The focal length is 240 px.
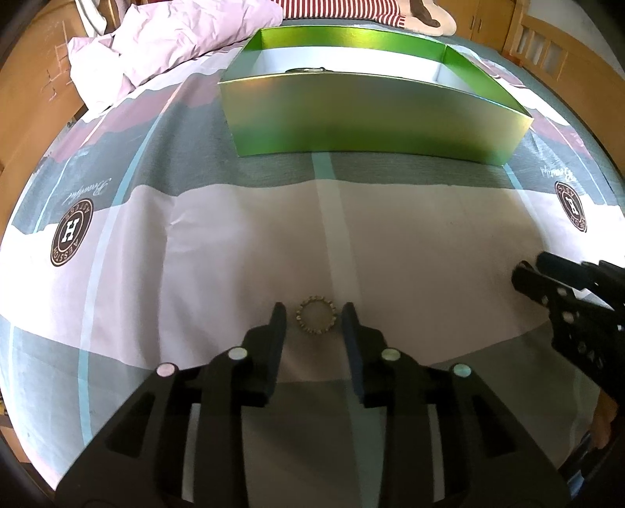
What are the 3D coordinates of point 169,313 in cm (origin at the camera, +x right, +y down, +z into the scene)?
(-8.9, 4.1, 12.6)

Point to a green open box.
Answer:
[371,113]

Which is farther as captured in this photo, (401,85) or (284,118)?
(284,118)

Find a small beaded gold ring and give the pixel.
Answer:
[316,320]

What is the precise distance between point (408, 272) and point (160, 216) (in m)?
0.182

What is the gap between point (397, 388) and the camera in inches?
2.37

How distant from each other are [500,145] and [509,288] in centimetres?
14.0

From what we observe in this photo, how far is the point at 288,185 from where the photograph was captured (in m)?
0.173

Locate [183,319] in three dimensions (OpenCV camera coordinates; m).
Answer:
(-0.078, 0.042, 0.125)

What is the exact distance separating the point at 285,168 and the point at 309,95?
0.200 feet

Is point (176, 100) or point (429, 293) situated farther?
point (176, 100)

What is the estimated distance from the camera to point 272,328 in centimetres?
9.5

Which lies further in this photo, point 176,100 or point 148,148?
point 176,100

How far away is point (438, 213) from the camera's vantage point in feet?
0.532

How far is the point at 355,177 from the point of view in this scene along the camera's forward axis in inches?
6.96

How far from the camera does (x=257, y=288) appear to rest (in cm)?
13.6

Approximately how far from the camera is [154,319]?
123 mm

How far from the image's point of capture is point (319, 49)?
247 millimetres

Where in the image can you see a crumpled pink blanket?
(164, 51)

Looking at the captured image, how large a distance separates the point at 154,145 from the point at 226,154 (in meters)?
0.102
